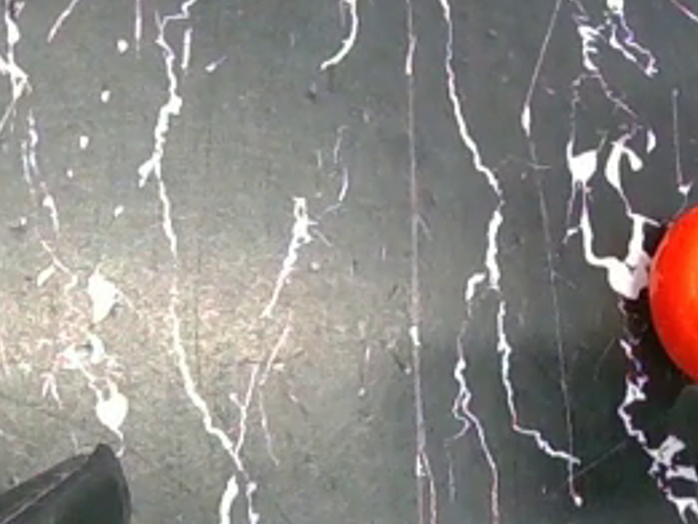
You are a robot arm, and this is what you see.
| the spot at (209, 434) / the spot at (41, 196) distance (cm) | 5.7 |
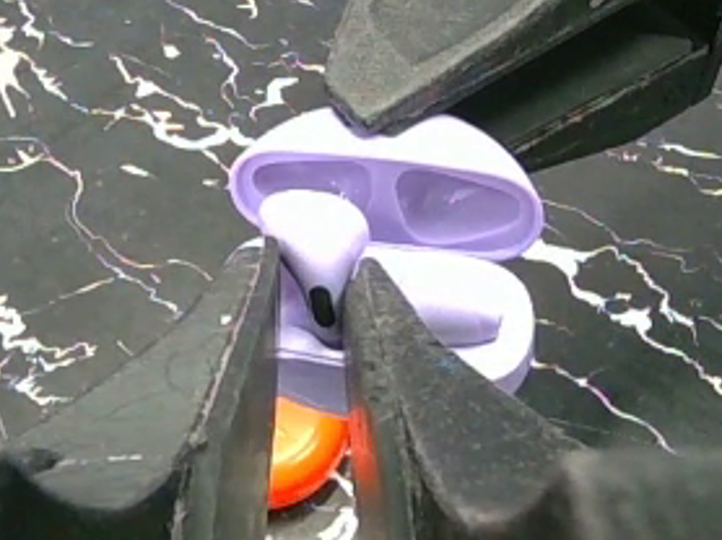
| the spot at (19, 273) / the spot at (489, 406) distance (cm) | 27.3 |
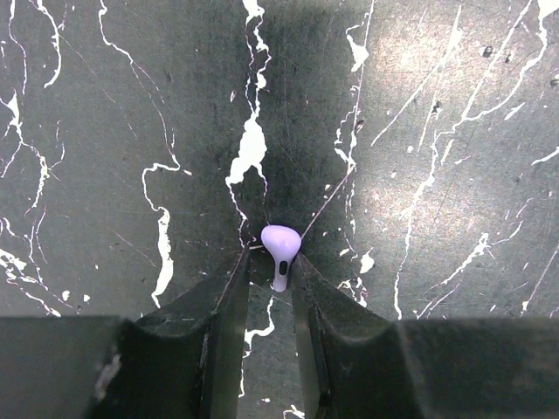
| the spot at (334, 51) / the spot at (539, 17) distance (cm) | 6.3 |
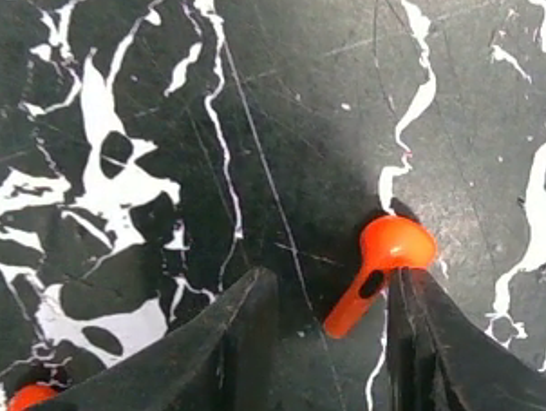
| the spot at (521, 185) / the spot at (442, 301) distance (cm) | 5.6 |
